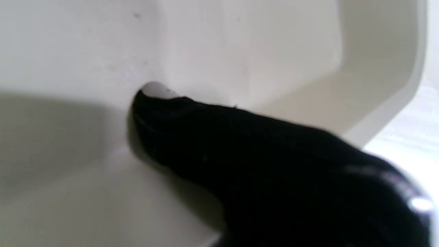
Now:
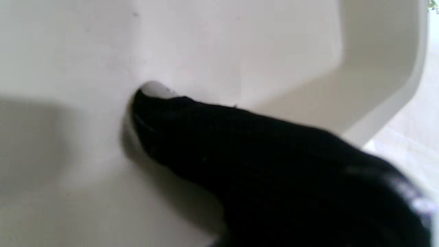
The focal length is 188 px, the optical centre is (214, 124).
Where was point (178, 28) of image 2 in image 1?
out of view
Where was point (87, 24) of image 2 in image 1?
out of view
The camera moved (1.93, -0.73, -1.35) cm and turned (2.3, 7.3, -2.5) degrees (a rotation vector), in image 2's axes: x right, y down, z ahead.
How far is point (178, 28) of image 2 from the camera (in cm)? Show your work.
In image 1: out of view, so can't triangulate
Depth by eye ≈ 11.4 cm
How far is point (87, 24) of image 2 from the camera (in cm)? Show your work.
In image 1: out of view, so can't triangulate
Depth by eye ≈ 9.2 cm
